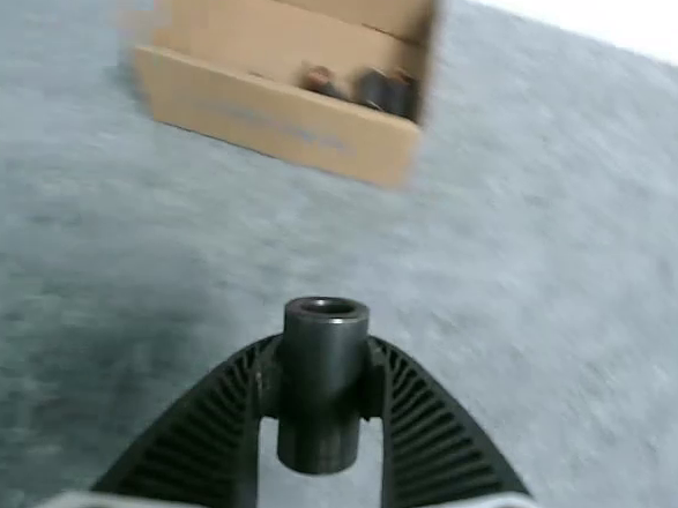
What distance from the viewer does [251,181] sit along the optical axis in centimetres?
28.4

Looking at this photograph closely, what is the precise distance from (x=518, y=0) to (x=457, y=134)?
0.561ft

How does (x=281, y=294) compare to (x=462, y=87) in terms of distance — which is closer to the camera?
(x=281, y=294)

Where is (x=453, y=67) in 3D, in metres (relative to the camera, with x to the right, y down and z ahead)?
(0.080, -0.130, 0.361)

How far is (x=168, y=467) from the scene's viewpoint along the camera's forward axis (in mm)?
84

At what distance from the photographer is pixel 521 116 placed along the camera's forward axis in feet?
1.133

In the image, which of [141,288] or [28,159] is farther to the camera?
[28,159]

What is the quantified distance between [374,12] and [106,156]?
8.41 inches

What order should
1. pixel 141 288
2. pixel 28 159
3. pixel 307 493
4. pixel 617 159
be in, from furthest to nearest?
pixel 617 159 > pixel 28 159 > pixel 141 288 > pixel 307 493

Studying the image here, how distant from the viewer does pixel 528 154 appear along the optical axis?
328 mm

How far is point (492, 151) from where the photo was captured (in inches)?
12.75

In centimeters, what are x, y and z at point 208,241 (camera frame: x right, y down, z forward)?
(-6.5, -0.6, 26.1)

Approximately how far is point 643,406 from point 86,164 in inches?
12.05

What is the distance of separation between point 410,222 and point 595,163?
0.141 m

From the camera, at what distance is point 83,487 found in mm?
200

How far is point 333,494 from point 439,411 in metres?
0.133

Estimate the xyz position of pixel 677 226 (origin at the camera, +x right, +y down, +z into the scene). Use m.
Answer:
(0.208, -0.017, 0.317)

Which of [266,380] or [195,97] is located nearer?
[266,380]

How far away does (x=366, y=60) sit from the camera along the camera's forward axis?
13.74 inches

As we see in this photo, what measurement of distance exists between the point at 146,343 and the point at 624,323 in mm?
241

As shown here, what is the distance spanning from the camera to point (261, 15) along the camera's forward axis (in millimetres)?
354

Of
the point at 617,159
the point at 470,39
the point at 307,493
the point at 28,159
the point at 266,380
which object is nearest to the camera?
the point at 266,380

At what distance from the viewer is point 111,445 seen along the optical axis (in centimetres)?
20.9
